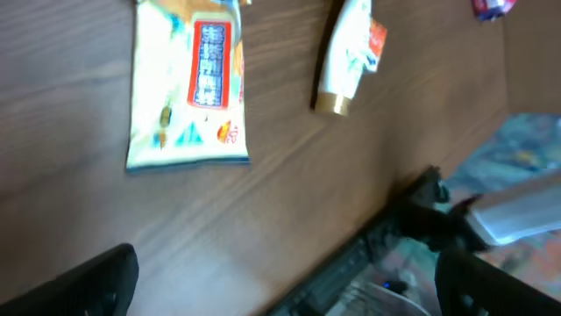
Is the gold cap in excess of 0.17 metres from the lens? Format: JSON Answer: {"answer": true}
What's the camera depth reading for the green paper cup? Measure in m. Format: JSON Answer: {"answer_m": null}
